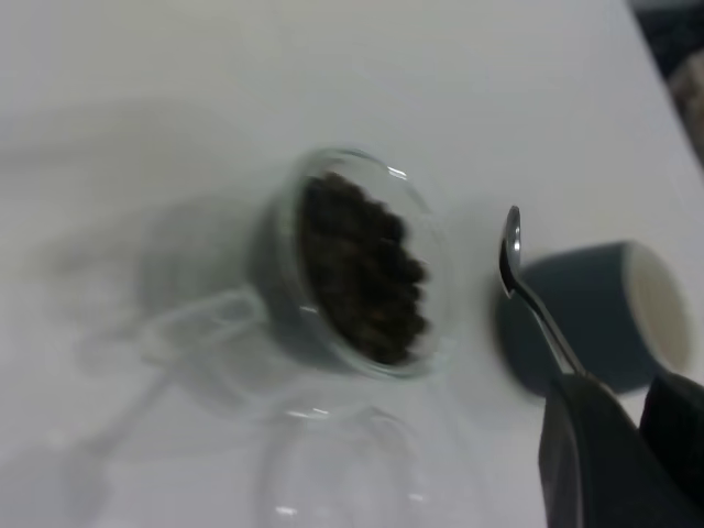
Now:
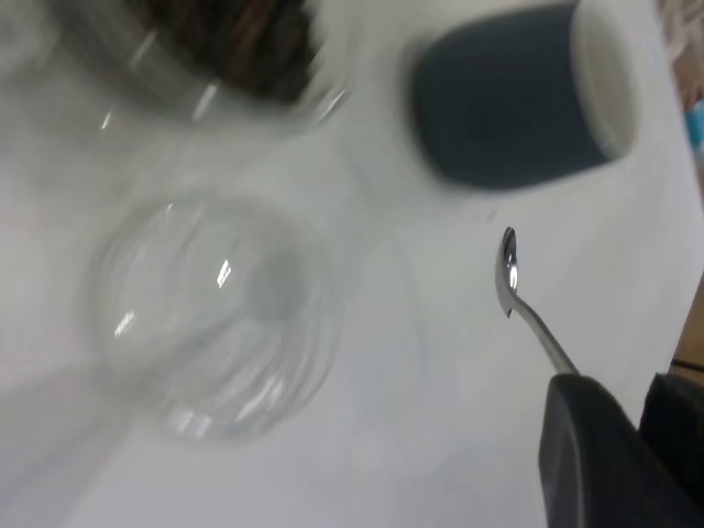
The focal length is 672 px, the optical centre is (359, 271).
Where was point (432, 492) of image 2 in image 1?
out of view
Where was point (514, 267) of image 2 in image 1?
hidden
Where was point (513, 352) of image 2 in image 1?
out of view
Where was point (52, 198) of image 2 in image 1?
[230, 411]
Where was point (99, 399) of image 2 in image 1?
out of view
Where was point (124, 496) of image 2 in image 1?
out of view
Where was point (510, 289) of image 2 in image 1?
hidden
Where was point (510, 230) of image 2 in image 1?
hidden
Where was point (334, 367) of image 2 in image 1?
out of view
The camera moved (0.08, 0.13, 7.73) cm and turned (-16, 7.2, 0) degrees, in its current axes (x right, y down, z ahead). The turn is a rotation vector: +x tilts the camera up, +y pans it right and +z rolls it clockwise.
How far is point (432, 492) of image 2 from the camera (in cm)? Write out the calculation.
Match in image 1: out of view, so can't triangulate
Depth by eye ≈ 32.6 cm
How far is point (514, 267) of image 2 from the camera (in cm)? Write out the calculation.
Match in image 1: hidden, so can't triangulate
Depth by eye ≈ 41.6 cm
